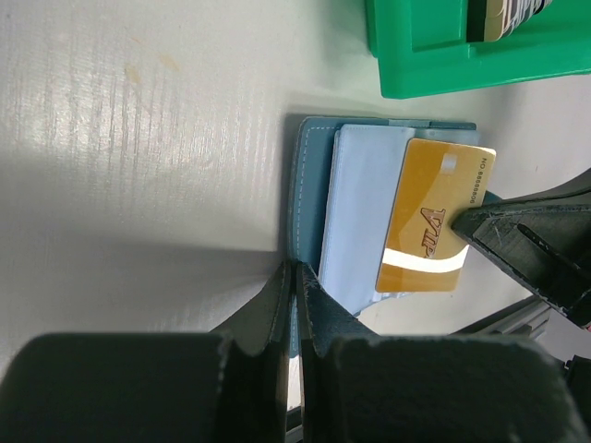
Can you tell how far the tan-gold card located at (432, 221) is from the camera?
19.0 centimetres.
Length of the straight line joining the tan-gold card located at (432, 221) and pixel (228, 233)?
11.3 centimetres.
farther from camera: pixel (329, 234) or pixel (415, 175)?
Pixel (415, 175).
What is the Euclidean distance between pixel (311, 165) and pixel (415, 175)?
6.6 centimetres.
